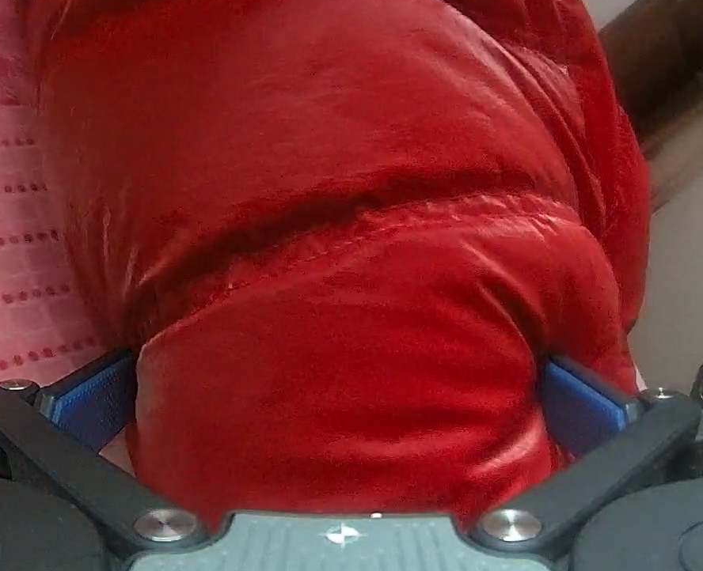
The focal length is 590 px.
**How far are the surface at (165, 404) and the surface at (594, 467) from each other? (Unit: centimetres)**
Somewhere around 8.8 centimetres.

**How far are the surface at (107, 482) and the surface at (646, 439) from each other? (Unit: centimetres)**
Somewhere around 7.9 centimetres.

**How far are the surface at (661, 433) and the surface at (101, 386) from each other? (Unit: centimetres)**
Somewhere around 10.8 centimetres.

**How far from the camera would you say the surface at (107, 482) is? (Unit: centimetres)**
Close to 7.2 centimetres.

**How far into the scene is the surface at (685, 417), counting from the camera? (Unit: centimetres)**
Estimated at 8.7 centimetres.

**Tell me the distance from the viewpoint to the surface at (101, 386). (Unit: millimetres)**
About 117 millimetres from the camera.

